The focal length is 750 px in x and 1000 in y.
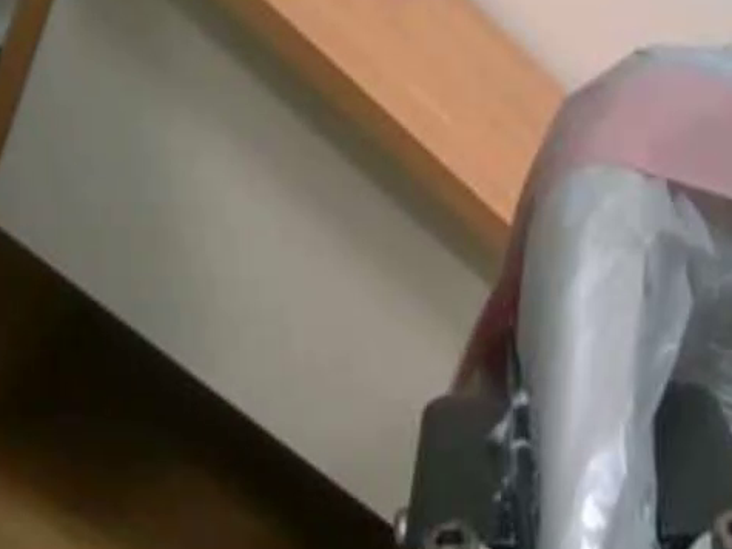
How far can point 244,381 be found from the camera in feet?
1.447

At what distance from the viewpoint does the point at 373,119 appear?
1.207 feet

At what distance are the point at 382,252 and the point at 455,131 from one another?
62 millimetres

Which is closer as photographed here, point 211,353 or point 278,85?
point 278,85

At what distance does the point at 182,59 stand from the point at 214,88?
17 millimetres

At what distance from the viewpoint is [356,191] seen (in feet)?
1.283

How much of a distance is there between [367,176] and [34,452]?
0.371 metres

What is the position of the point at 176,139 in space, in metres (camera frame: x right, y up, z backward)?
(-0.092, 0.050, -0.398)

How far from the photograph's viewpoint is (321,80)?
36.6 cm

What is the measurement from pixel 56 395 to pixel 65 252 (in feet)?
0.874

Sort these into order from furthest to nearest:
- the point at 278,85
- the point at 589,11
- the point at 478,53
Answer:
the point at 589,11, the point at 478,53, the point at 278,85

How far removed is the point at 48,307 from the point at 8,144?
230 mm

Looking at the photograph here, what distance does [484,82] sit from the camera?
492 millimetres

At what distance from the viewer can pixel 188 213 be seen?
410mm

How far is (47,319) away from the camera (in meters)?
0.624

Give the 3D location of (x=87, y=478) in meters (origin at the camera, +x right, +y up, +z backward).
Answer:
(-0.215, -0.122, -0.631)

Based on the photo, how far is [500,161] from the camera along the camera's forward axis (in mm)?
415

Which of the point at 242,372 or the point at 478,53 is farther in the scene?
the point at 478,53

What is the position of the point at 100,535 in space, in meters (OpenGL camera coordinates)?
(-0.199, -0.151, -0.609)

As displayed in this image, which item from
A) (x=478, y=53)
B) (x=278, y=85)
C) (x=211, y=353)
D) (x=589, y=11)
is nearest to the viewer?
(x=278, y=85)

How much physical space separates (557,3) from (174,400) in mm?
439

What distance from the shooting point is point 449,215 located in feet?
1.260
